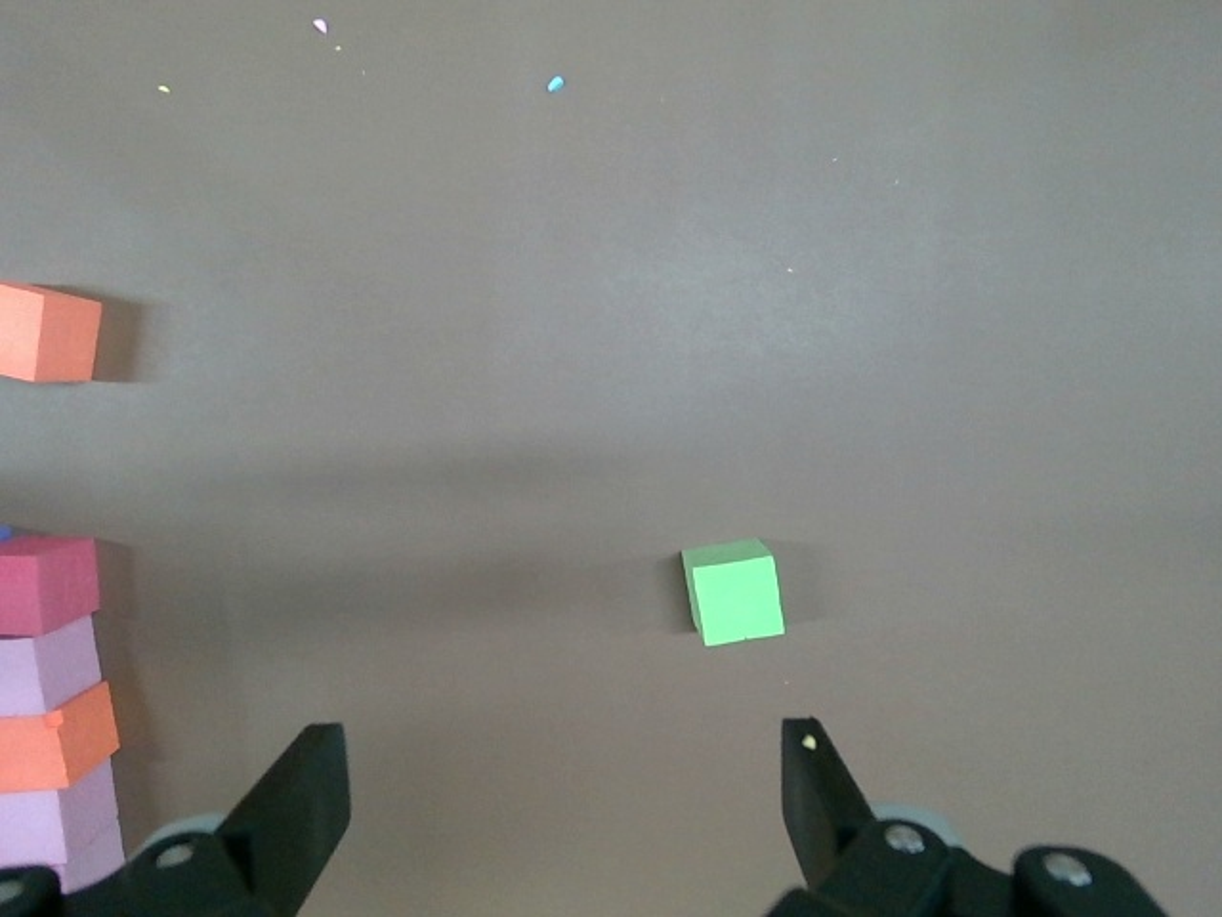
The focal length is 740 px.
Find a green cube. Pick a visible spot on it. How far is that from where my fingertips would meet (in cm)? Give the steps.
Where the fingertips would meet: at (566, 730), depth: about 16.4 cm
Green cube: at (736, 593), depth: about 53.1 cm
Forward = object depth - fingertip depth = 53.1 - 16.4 = 36.7 cm
Right of the fingertips: about 9.7 cm
Down from the fingertips: about 3.5 cm
Distance = sqrt(forward^2 + right^2 + down^2) = sqrt(36.7^2 + 9.7^2 + 3.5^2) = 38.1 cm
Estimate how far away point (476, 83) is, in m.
0.546
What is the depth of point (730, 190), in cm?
55.5
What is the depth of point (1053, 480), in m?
0.581
